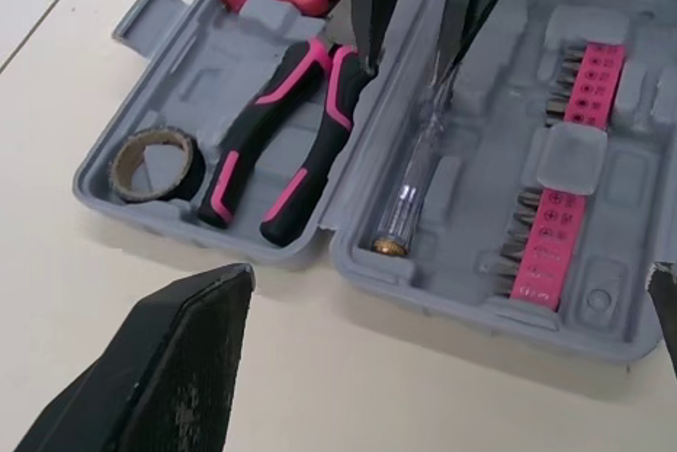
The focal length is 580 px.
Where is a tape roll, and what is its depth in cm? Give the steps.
Pixel: (131, 156)
Edge pixels: (110, 167), (204, 162)
Span in pixels = √((204 − 110)² + (167 − 162)²) = 94 px
True span ≈ 4.2 cm
Depth = focal length × true span / span in pixels = 580 × 4.2 / 94 = 25.9 cm
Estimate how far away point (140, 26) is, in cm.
27.6
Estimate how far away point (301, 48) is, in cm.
26.6
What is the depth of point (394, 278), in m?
0.202
